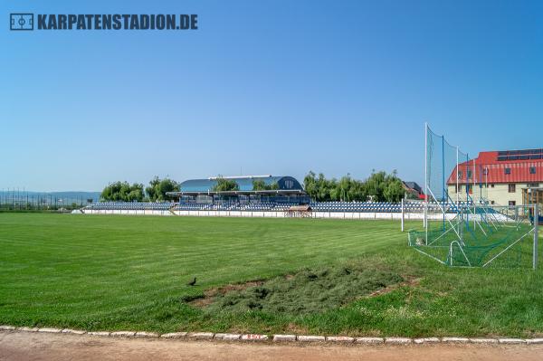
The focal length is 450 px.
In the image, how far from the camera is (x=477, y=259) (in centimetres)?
1520

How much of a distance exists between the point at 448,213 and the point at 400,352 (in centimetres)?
4656

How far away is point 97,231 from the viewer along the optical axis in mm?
31422

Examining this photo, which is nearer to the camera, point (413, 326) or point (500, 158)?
point (413, 326)

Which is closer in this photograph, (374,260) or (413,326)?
(413,326)

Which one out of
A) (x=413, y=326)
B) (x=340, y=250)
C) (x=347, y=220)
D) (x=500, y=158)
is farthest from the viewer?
(x=500, y=158)

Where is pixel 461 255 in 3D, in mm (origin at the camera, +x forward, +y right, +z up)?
(15805, 6682, -2647)

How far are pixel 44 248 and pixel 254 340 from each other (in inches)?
634

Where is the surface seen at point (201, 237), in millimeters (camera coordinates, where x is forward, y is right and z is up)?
(26047, -4074, -3312)

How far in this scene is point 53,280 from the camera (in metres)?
12.2

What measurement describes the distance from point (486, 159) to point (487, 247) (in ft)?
199

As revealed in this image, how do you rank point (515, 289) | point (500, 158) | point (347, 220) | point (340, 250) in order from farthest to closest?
1. point (500, 158)
2. point (347, 220)
3. point (340, 250)
4. point (515, 289)

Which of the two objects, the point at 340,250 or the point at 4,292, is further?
the point at 340,250

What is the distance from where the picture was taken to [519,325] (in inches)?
308

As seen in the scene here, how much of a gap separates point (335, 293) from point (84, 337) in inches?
205

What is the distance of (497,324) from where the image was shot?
7.82 metres

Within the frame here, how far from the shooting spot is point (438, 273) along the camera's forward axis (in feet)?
42.1

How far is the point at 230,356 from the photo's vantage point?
6.43 metres

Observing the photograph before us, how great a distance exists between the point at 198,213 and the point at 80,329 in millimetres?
69533

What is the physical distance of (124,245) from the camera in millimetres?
21250

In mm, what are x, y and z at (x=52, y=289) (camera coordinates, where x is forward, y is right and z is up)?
(10922, -5345, -2645)

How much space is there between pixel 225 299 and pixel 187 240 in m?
15.2

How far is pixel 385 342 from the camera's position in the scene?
7.01 m
